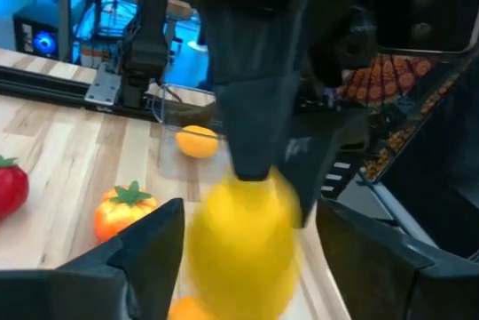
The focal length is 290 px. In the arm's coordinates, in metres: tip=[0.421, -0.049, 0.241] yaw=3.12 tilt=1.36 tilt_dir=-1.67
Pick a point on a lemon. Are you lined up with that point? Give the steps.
Lemon: pixel (243, 240)
Spot straight below the gripper: (251, 213)
Gap right in the picture ~ -0.001 m
Gap up in the picture ~ -0.007 m
Picture right, in the arm's axes = (cos(yaw), sin(yaw)) = (cos(3.12), sin(3.12)) = (-1.000, 0.022)
Picture up, in the arm's axes = (-sin(yaw), cos(yaw)) = (-0.022, -1.000)
Move = gap right * picture right + gap up * picture up = -0.001 * (-1.000, 0.022) + (-0.007) * (-0.022, -1.000) = (0.001, 0.007) m
Target = tip + move = (0.421, -0.049) + (0.001, 0.007) = (0.422, -0.042) m
Distance to move = sqrt(0.001**2 + 0.007**2) = 0.007 m
Lined up (within 0.02 m)? 0.007 < 0.02, so yes
